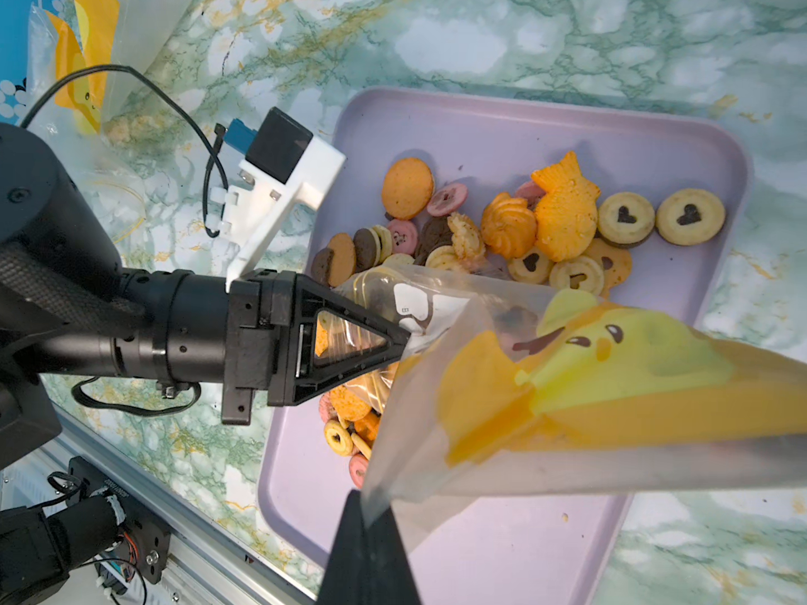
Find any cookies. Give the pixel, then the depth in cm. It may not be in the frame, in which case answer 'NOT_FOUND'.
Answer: [523, 226], 23.4 centimetres
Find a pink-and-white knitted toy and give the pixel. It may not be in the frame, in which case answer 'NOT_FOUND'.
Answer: NOT_FOUND
